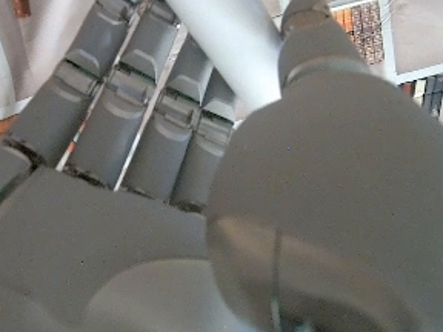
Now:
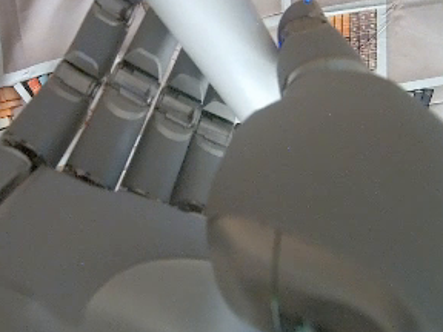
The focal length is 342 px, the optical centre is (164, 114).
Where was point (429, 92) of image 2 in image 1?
[442, 78]
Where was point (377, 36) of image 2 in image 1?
[381, 26]
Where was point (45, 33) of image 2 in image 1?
[50, 59]
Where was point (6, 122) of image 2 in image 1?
hidden
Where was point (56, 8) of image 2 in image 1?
[60, 34]
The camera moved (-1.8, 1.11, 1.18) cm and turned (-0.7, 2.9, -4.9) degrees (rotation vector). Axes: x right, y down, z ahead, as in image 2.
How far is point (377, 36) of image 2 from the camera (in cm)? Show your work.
Same point in image 1: (381, 26)
Lens distortion: small, but non-square pixels can throw off triangulation
Depth ≈ 64.8 cm
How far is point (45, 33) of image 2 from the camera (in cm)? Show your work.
Same point in image 1: (50, 59)
Lens distortion: small, but non-square pixels can throw off triangulation
Depth ≈ 56.3 cm
